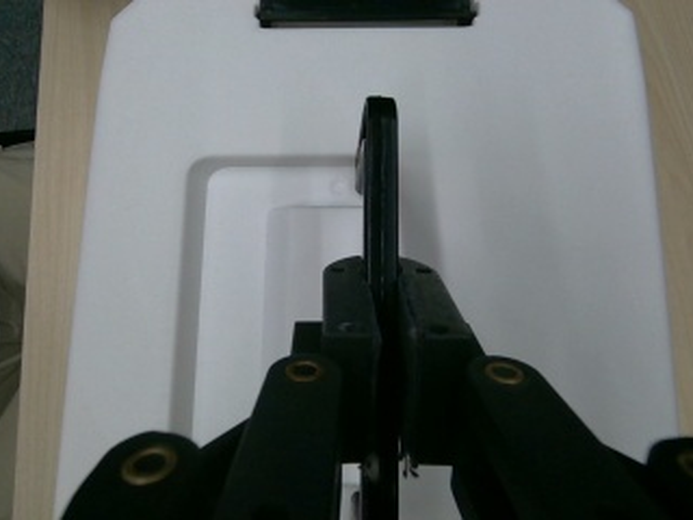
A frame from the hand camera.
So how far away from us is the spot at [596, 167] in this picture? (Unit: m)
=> Around 0.148 metres.
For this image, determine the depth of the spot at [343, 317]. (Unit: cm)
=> Looks like 8.3 centimetres.
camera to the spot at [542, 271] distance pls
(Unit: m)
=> The spot at [542, 271] sits about 0.142 metres away.
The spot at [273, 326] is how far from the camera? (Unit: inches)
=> Estimated at 5.5 inches.
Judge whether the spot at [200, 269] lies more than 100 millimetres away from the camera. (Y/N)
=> Y.
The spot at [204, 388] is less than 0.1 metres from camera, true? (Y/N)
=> N.
